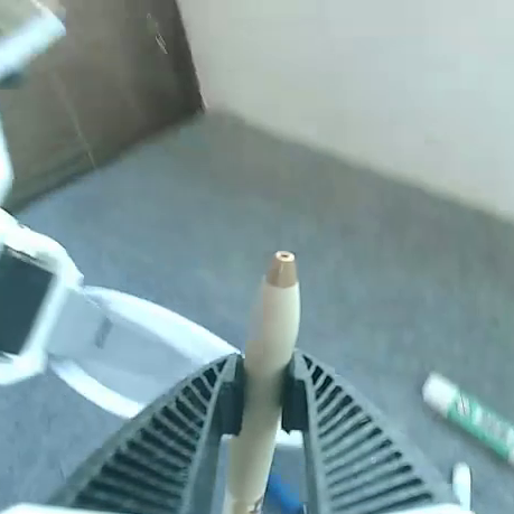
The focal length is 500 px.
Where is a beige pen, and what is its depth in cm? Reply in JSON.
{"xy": [277, 312], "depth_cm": 11.7}
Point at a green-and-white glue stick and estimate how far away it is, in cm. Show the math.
Location: (506, 439)
Endpoints: (471, 433), (488, 409)
Size in the image = √((488 - 471)² + (433 - 409)²) = 29 px
Actual size ≈ 2.0 cm
Depth = focal length × actual size / size in the image = 500 × 2.0 / 29 = 34.5 cm
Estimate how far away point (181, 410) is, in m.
0.11
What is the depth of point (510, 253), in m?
0.49
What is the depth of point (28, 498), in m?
0.36
